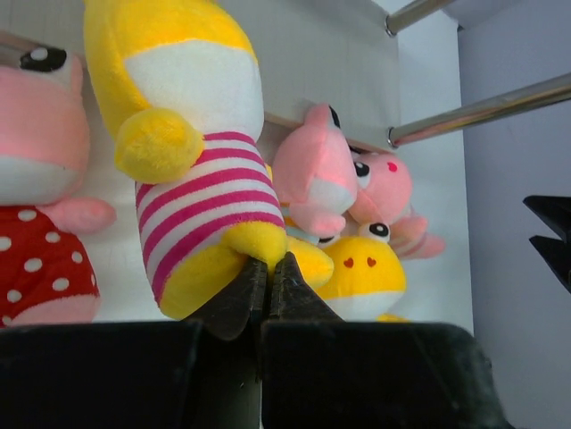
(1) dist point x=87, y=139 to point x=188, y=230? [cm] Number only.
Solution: 13.5
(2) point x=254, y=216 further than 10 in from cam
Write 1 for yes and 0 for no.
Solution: 0
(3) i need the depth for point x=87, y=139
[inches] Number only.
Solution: 8.5
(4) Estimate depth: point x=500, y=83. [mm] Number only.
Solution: 740
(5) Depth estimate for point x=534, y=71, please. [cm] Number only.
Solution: 69.3
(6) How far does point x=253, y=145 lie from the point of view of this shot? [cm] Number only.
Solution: 16.3
